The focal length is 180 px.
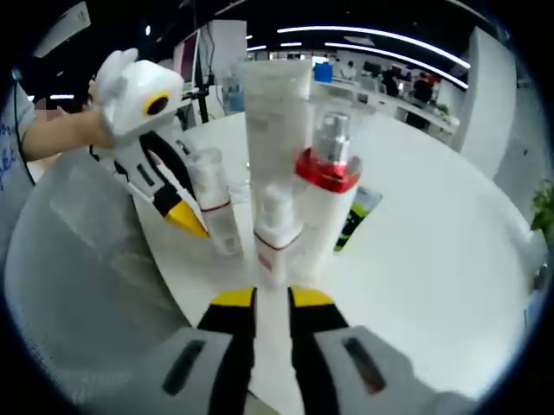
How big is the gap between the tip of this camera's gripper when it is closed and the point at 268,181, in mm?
77

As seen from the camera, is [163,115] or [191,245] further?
[191,245]

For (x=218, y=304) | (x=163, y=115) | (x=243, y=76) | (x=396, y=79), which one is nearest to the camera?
(x=218, y=304)

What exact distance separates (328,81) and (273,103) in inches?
116.95

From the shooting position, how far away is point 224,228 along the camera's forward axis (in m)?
0.159

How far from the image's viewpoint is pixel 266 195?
101mm

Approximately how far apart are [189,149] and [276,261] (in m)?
0.148

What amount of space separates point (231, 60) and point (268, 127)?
15.629 ft

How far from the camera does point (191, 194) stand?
7.38 inches

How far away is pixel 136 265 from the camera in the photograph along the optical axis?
183 millimetres

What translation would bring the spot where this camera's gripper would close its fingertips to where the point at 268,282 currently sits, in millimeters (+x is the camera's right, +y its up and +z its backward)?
(-16, -18, -37)

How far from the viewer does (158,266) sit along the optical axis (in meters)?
0.181

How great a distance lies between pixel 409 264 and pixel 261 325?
0.632ft

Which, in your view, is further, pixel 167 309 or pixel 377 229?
pixel 377 229

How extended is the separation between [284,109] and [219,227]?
11.1cm

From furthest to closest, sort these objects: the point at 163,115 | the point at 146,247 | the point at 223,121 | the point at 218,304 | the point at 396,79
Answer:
1. the point at 396,79
2. the point at 223,121
3. the point at 146,247
4. the point at 163,115
5. the point at 218,304

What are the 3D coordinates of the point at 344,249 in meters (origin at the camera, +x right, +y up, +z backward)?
(0.085, -0.052, -0.203)

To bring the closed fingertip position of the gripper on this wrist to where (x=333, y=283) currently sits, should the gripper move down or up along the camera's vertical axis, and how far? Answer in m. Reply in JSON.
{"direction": "down", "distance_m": 0.026}

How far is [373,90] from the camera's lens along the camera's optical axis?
92.11 inches

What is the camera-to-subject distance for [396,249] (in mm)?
196

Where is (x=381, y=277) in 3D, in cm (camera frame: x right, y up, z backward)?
(12.4, -8.2, -17.1)

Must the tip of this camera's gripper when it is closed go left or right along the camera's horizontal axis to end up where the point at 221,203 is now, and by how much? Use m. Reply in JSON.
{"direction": "left", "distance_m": 0.054}

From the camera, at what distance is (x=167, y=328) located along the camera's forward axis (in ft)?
0.433

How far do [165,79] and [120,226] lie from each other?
9.98 inches

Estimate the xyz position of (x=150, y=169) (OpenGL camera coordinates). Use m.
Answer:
(-0.115, 0.035, -0.138)

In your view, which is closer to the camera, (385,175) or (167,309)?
(167,309)

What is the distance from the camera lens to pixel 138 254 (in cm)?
19.6
